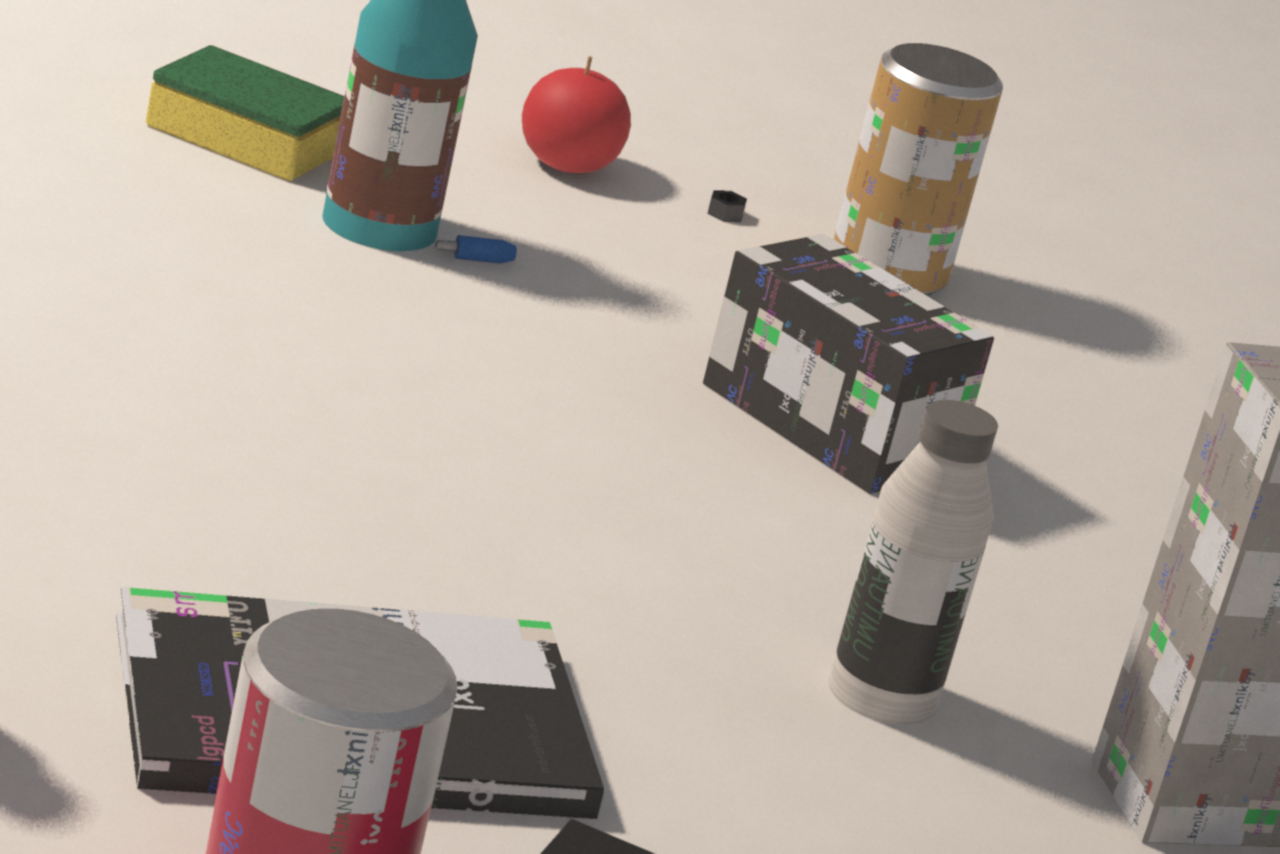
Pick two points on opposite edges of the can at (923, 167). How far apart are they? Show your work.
Physical size ≈ 6.5 cm
Edge pixels: (857, 149), (976, 182)
Size in pixels = sqrt((976 - 857)^2 + (182 - 149)^2) = 123 px
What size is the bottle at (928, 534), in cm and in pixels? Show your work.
Physical size ≈ 13.9 cm
Edge pixels: (876, 719), (966, 403)
Size in pixels = sqrt((966 - 876)^2 + (719 - 403)^2) = 329 px
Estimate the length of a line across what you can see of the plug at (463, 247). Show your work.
Physical size ≈ 4.2 cm
Edge pixels: (435, 244), (516, 253)
Size in pixels = sqrt((516 - 435)^2 + (253 - 244)^2) = 81 px
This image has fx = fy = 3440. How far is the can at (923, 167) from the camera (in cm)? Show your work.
Depth = focal length * physical size / size in pixels = 3440 * 6.5 / 123 = 181.8 cm
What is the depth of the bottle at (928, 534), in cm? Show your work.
Depth = focal length * physical size / size in pixels = 3440 * 13.9 / 329 = 145.3 cm
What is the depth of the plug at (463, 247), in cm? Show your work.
Depth = focal length * physical size / size in pixels = 3440 * 4.2 / 81 = 178.4 cm
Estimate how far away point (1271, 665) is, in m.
1.363
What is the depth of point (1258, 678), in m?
1.365
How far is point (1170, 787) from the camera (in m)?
1.381
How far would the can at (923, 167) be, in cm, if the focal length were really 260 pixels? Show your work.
Depth = focal length * physical size / size in pixels = 260 * 6.5 / 123 = 13.7 cm
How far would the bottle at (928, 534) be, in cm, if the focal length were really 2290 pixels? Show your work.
Depth = focal length * physical size / size in pixels = 2290 * 13.9 / 329 = 96.8 cm
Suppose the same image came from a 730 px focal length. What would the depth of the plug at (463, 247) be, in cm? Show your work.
Depth = focal length * physical size / size in pixels = 730 * 4.2 / 81 = 37.9 cm
